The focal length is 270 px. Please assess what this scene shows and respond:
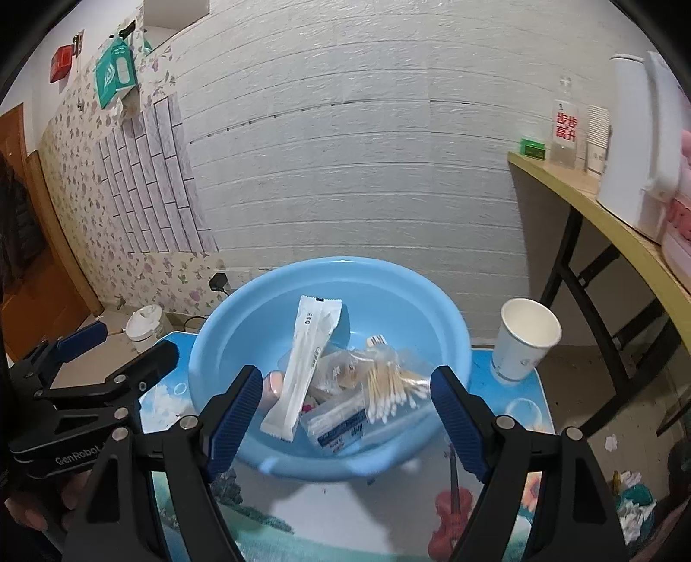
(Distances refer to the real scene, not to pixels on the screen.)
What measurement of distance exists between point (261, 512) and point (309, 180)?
69.0cm

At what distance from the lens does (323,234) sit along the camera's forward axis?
2.432ft

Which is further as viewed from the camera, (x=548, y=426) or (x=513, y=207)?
(x=513, y=207)

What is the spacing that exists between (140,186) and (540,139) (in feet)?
4.32

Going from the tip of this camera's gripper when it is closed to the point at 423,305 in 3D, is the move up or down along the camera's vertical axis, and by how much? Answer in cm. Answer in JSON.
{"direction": "up", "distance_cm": 2.7}

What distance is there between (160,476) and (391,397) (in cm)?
28.0

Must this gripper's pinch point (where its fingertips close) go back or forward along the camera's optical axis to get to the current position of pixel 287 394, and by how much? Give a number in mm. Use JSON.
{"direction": "forward", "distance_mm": 100}

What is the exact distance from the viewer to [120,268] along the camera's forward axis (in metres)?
1.10

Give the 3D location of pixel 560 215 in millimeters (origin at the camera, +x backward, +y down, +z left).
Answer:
(-521, -223, -585)

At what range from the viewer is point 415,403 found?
17.7 centimetres

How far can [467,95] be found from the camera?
419 millimetres

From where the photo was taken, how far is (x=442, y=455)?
213 mm

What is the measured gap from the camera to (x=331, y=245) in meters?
0.76

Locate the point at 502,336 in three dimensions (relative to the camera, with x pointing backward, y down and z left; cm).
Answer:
(-24.4, 4.2, -16.5)

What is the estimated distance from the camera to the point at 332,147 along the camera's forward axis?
0.57 m

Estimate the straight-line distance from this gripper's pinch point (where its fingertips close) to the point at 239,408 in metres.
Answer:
0.06

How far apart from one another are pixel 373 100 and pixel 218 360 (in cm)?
59.7

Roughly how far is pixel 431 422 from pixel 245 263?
0.85 m

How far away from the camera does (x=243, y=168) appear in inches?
25.51

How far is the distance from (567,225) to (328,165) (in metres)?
0.61

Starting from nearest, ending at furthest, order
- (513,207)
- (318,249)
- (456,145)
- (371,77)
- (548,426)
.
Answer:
(548,426)
(371,77)
(456,145)
(513,207)
(318,249)

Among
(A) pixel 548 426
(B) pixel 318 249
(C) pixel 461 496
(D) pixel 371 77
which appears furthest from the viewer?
(B) pixel 318 249

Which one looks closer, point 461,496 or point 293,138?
point 461,496

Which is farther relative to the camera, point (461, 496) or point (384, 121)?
point (384, 121)

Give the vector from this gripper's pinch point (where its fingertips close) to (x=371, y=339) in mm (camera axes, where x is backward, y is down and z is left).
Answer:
(-148, 9, -25)

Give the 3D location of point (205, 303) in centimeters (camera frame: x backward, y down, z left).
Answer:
(-107.5, 3.0, 63.5)

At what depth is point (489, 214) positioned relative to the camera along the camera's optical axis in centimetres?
59.0
